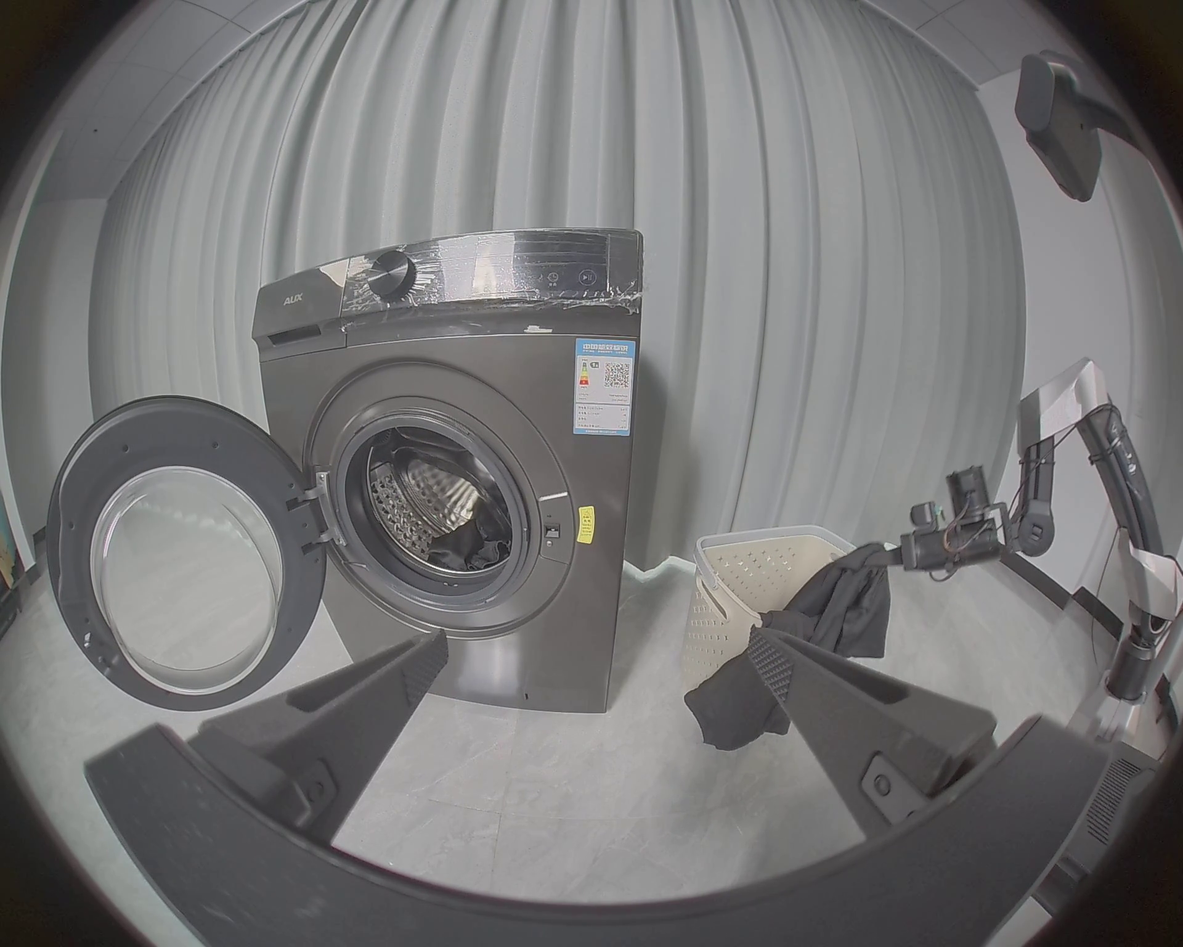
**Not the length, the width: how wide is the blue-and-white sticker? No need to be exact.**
7 cm

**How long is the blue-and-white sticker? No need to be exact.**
11 cm

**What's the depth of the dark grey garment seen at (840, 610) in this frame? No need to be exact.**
42 cm

